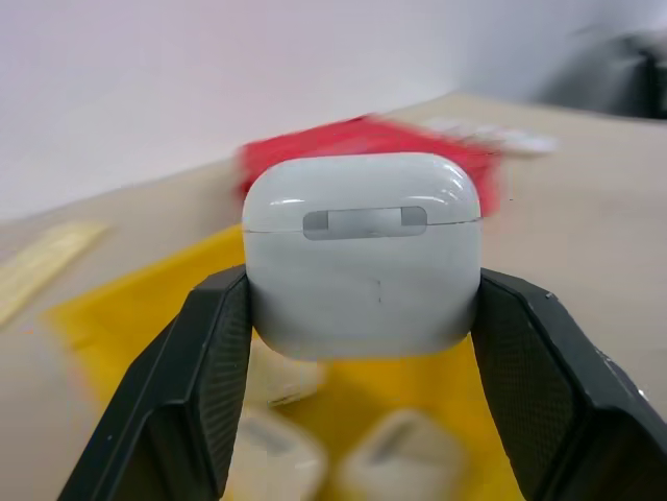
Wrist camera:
[request] Hey, how wide's the white case seen at [362, 242]? Roughly is fine.
[reply] About 50 mm.
[request] distance from camera to the white case seen at [362, 242]? Roughly is fine.
[reply] About 83 mm.
